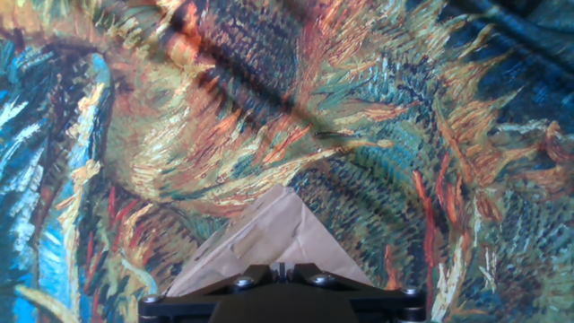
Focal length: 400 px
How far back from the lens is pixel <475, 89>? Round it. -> 0.43 m.
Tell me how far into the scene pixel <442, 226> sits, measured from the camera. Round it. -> 0.42 m.
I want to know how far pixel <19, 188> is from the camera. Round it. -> 0.38 m.
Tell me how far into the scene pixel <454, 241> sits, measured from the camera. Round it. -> 0.42 m.
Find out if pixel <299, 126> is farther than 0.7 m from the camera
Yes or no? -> No.
